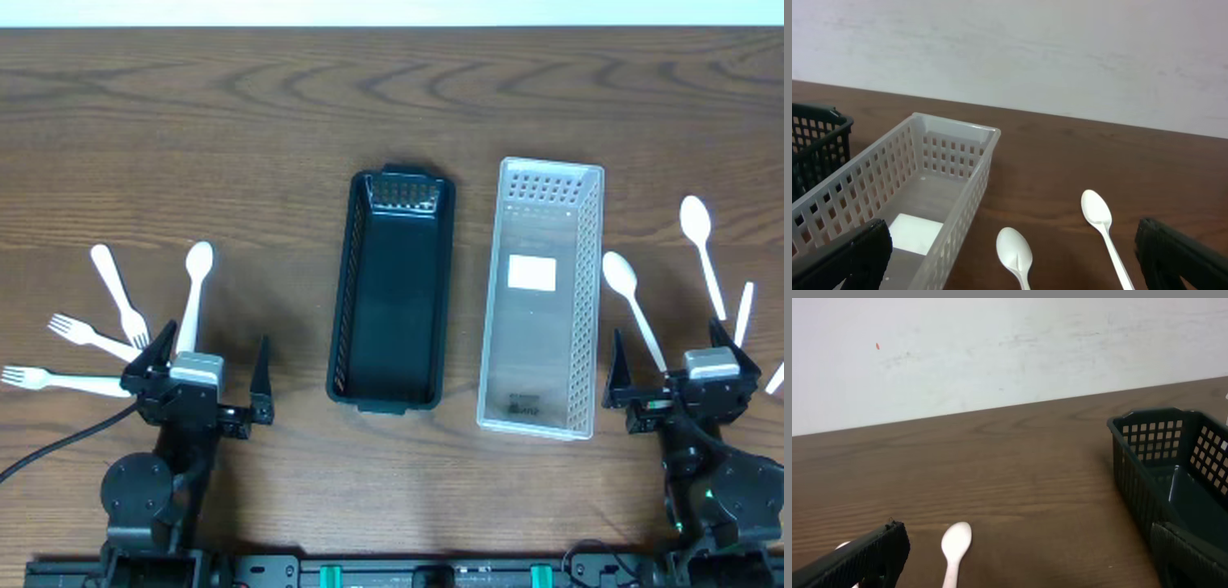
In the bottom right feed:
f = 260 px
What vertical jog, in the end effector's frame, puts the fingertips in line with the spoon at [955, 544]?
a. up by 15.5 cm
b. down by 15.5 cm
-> b
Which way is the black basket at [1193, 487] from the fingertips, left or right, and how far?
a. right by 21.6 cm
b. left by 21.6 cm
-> a
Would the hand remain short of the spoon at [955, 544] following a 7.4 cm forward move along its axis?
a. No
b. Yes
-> b
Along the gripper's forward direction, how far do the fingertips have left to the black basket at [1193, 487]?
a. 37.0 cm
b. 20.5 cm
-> b
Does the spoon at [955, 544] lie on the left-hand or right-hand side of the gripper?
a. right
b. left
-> b
